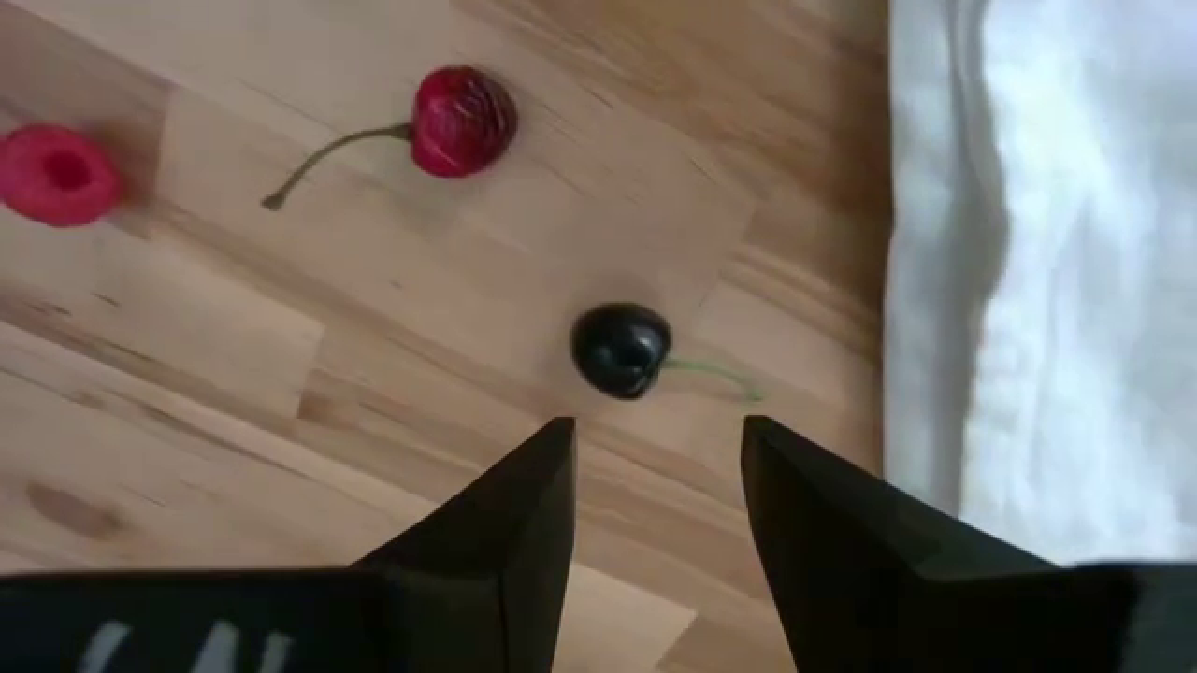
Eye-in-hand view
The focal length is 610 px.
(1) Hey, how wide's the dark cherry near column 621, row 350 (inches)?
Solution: My estimate is 0.9 in.
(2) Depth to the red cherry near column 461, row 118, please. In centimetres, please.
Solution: Estimated at 12.7 cm.
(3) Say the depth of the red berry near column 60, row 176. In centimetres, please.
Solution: About 13.6 cm.
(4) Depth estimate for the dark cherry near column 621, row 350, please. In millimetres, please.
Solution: Depth: 145 mm.
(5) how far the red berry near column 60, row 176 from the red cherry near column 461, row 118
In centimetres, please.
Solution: Just about 9.4 cm.
